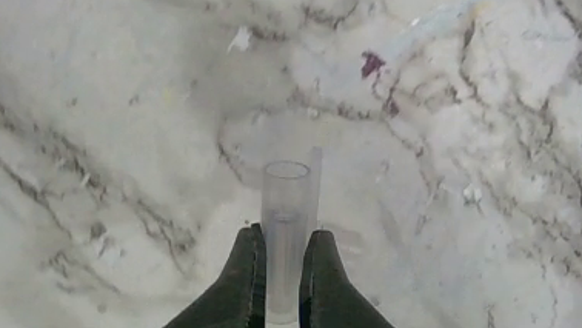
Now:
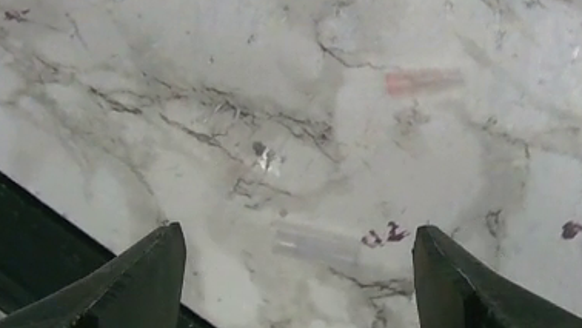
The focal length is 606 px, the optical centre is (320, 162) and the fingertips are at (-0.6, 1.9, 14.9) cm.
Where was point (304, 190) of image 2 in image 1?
[136, 293]
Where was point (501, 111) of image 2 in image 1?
[388, 295]
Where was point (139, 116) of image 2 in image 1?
out of view
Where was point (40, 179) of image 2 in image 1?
out of view
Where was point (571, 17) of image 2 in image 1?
[501, 233]
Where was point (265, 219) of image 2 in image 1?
[77, 307]
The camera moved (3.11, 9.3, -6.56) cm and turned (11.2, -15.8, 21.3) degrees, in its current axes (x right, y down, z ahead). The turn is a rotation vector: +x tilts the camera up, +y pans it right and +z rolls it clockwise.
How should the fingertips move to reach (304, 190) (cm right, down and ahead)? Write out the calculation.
In image 1: (136, 293)
Lens distortion: small
Without the rotation = (136, 293) rotated by (-11.2, 15.8, -21.3) degrees = (383, 446)
Parallax in y = 446 - 190 = 256 px
Pixels from centre = 446 - 162 = 284 px
Depth = (focal length * move down - pixels from centre * move ahead) / parallax = (606 * 9.3 - 284 * (-6.56)) / 256 = (5635.8 - (-1863.04)) / 256 = 7498.84 / 256 = 29.3 cm
Right of the camera = (x - centre x) * depth / focal length = (304 - 320) * 29.3 / 606 = -0.8 cm
Down from the camera = (y - centre y) * depth / focal length = (190 - 162) * 29.3 / 606 = 1.4 cm
Offset = (right, down, depth) - fingertips = (-0.8, 1.4, 29.3) - (-0.6, 1.9, 14.9) = (-0.2, -0.5, 14.4) cm
Between the fingers? no
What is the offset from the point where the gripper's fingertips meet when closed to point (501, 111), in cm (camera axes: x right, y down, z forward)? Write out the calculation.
In image 1: (388, 295)
Lens distortion: small
Without the rotation = (388, 295) rotated by (-11.2, 15.8, -21.3) degrees = (651, 368)
Parallax in y = 368 - 111 = 257 px
Pixels from centre = 368 - 162 = 206 px
Depth = (focal length * move down - pixels from centre * move ahead) / parallax = (606 * 9.3 - 206 * (-6.56)) / 257 = (5635.8 - (-1351.36)) / 257 = 6987.16 / 257 = 27.2 cm
Right of the camera = (x - centre x) * depth / focal length = (501 - 320) * 27.2 / 606 = 8.1 cm
Down from the camera = (y - centre y) * depth / focal length = (111 - 162) * 27.2 / 606 = -2.3 cm
Offset = (right, down, depth) - fingertips = (8.1, -2.3, 27.2) - (-0.6, 1.9, 14.9) = (8.7, -4.2, 12.3) cm
Between the fingers? no
